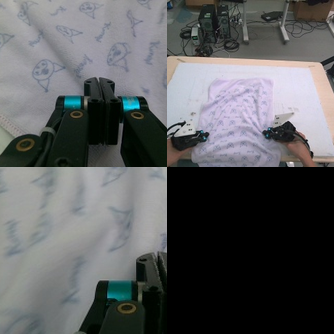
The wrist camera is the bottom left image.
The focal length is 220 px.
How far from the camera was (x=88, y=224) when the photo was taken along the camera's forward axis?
164 mm

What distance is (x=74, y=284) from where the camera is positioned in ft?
0.48

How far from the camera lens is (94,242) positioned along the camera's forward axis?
154mm

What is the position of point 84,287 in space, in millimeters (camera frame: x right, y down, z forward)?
(1, 23, 144)

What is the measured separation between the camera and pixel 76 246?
0.15 meters

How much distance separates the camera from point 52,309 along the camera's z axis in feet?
0.47

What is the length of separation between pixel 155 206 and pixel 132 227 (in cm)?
2.2

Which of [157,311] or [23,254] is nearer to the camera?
[157,311]

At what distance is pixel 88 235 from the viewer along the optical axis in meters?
0.16

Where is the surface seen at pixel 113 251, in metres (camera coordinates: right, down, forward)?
(0.020, 0.000, 0.148)

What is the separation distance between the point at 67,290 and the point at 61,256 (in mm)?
22

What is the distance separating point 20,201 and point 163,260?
12.6 cm

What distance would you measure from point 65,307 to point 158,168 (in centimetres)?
12.1

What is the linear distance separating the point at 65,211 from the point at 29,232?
0.097 ft

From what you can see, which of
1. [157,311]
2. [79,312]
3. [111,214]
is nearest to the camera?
[157,311]

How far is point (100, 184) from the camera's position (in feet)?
0.58

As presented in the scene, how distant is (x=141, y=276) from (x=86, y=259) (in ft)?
0.15

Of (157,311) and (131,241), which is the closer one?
(157,311)

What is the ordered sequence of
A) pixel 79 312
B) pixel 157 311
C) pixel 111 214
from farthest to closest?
pixel 111 214
pixel 79 312
pixel 157 311

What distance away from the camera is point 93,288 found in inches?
5.60

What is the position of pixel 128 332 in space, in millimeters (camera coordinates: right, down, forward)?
(12, 22, 58)

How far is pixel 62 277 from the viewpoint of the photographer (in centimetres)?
14.7

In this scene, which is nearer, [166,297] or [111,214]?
[166,297]
